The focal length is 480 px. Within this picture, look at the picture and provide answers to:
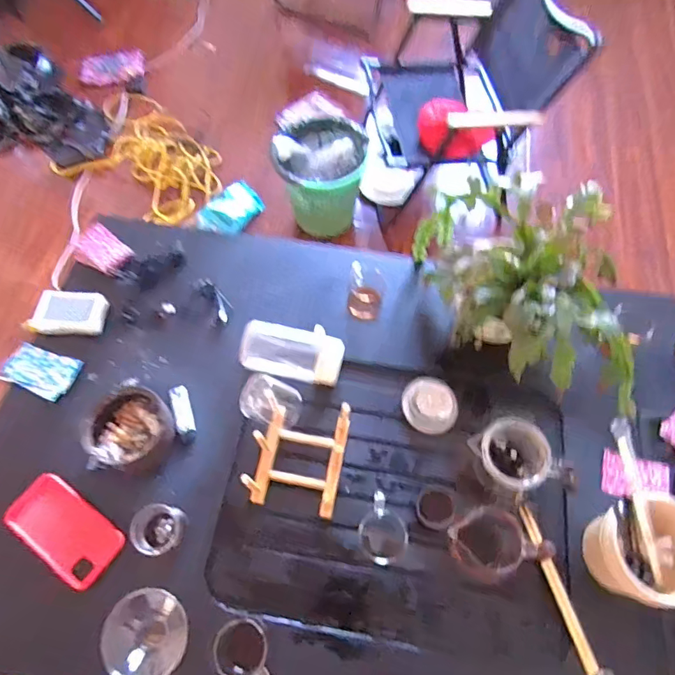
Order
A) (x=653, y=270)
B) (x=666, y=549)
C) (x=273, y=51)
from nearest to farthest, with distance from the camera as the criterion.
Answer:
1. (x=666, y=549)
2. (x=653, y=270)
3. (x=273, y=51)

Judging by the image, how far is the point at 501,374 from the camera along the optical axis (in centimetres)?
73.1

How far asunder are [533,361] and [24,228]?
62.91 inches

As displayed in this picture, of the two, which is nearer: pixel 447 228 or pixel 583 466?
pixel 583 466

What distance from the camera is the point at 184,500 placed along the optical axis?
675 mm

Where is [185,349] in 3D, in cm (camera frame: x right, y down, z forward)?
(-24.5, 1.9, 78.4)

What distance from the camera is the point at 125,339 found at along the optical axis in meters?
0.79

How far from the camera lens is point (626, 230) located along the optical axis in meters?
1.60

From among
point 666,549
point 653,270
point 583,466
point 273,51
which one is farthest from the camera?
point 273,51

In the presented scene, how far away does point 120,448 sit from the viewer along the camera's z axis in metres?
0.67

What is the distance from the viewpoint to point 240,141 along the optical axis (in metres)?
1.80

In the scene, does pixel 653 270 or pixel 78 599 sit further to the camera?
pixel 653 270

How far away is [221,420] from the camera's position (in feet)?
2.38

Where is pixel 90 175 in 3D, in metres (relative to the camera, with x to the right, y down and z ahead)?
(-0.835, -0.546, 1.636)

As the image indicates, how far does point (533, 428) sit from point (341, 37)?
2276mm

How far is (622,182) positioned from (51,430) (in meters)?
1.79

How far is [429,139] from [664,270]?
872 mm

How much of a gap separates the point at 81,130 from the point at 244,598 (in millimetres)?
1797

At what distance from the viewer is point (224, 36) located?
2070mm

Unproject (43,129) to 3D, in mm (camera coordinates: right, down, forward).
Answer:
(-1084, -769, 1787)

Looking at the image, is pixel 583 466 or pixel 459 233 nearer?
pixel 583 466

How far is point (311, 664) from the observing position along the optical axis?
24.41 inches

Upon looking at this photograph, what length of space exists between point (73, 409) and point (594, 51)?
1.32 meters
